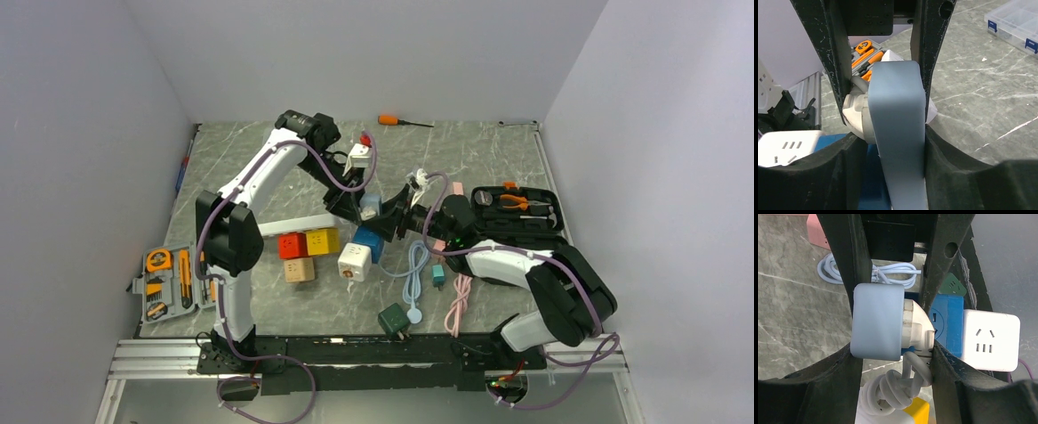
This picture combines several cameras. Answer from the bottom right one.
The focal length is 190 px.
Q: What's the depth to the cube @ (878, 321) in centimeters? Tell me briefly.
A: About 10.2 cm from the camera.
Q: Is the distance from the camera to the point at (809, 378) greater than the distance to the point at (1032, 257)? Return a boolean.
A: False
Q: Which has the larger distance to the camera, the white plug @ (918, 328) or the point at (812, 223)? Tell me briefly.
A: Looks like the point at (812, 223).
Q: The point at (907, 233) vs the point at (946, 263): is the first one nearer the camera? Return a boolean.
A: False
